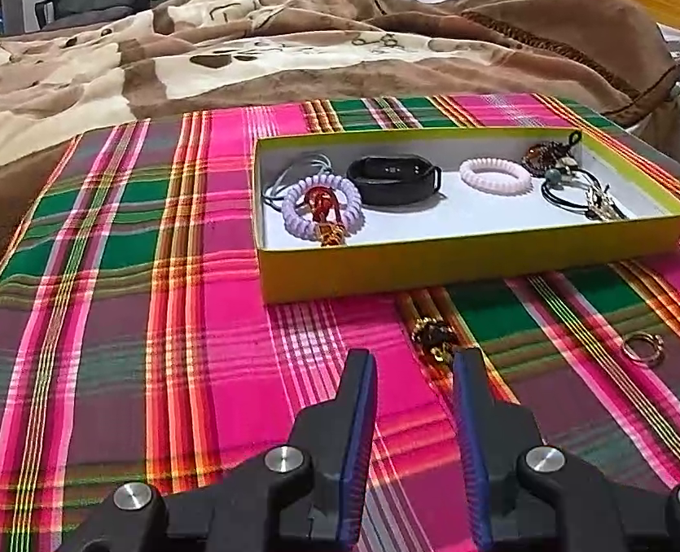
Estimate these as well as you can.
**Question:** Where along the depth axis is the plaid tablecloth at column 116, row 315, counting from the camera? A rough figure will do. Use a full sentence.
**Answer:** The depth of the plaid tablecloth at column 116, row 315 is 25 centimetres.

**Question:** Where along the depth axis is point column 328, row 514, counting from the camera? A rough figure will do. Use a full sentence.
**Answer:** The depth of point column 328, row 514 is 7 centimetres.

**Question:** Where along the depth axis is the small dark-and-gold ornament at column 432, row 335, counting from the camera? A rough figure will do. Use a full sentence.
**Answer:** The depth of the small dark-and-gold ornament at column 432, row 335 is 23 centimetres.

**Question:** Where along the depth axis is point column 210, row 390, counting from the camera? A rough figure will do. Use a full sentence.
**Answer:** The depth of point column 210, row 390 is 22 centimetres.

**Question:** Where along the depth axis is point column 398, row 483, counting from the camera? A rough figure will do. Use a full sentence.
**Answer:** The depth of point column 398, row 483 is 18 centimetres.

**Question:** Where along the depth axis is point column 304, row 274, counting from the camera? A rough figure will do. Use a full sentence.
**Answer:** The depth of point column 304, row 274 is 25 centimetres.

